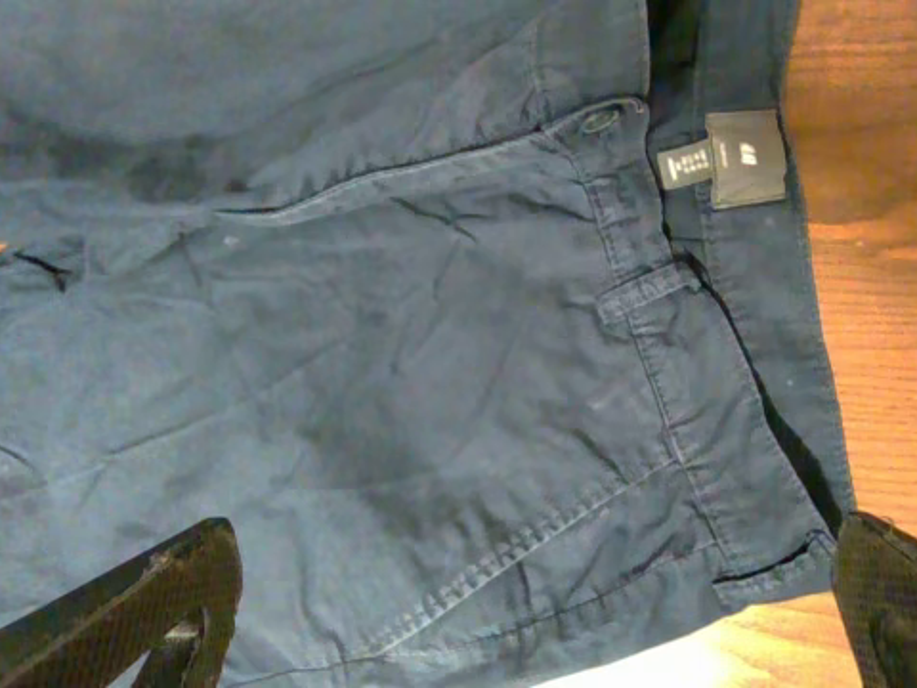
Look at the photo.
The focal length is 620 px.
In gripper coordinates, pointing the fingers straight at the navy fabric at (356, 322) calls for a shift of 0.085 m to the left and 0.044 m down.
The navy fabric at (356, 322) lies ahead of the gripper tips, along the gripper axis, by 0.202 m.
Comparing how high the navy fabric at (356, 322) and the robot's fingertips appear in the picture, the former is higher.
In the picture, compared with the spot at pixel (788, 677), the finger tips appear higher.
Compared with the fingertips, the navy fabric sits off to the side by 0.085 m to the left.
